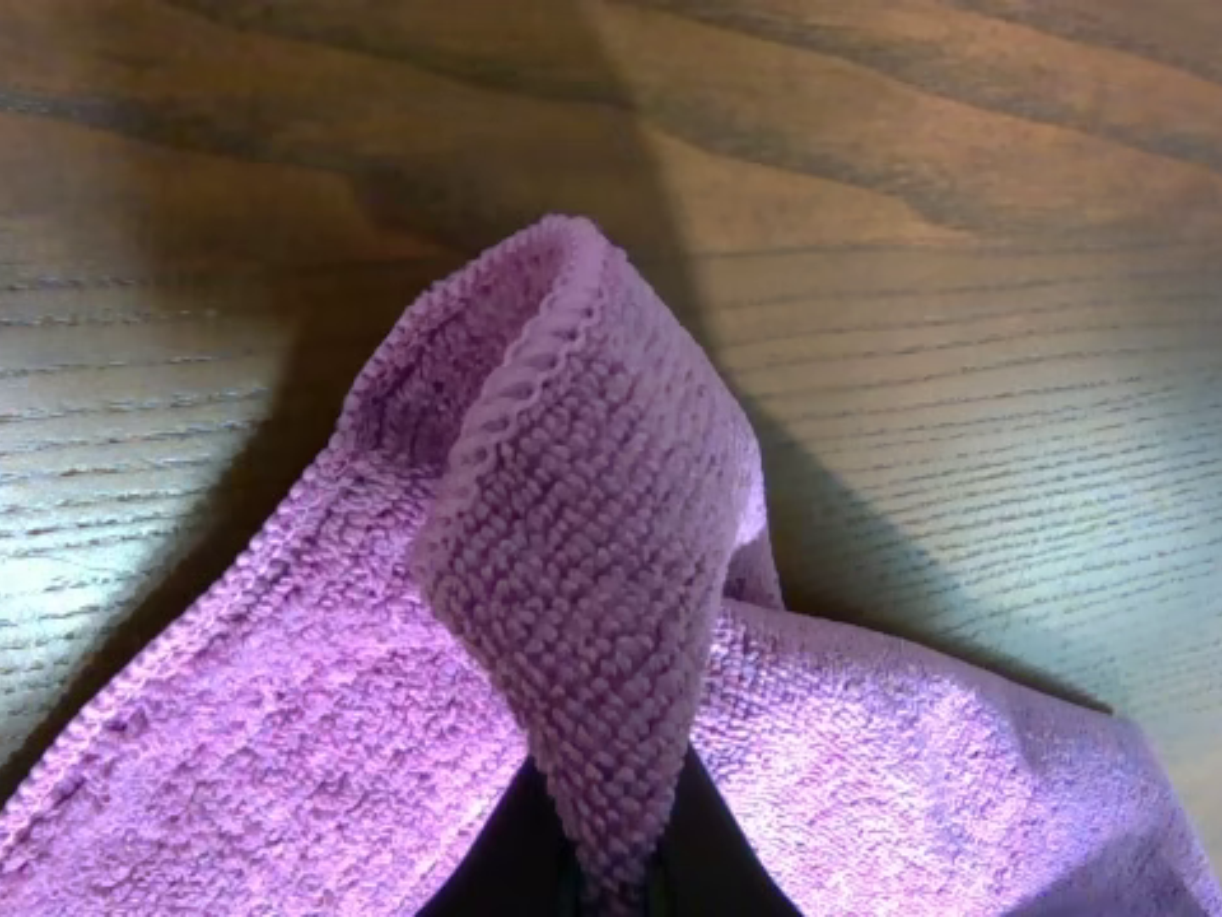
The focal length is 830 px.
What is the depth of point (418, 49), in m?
0.105
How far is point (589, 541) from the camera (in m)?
0.078
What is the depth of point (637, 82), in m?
0.117
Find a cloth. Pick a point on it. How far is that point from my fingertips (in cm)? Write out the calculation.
Where the fingertips would meet: pixel (597, 753), depth: about 9.5 cm
Cloth: pixel (492, 597), depth: about 7.8 cm
Forward = object depth - fingertip depth = 7.8 - 9.5 = -1.7 cm
Right of the fingertips: about -1.0 cm
Down from the fingertips: about -2.1 cm
Straight-line distance = sqrt(forward^2 + right^2 + down^2) = sqrt((-1.7)^2 + (-1.0)^2 + (-2.1)^2) = 2.9 cm
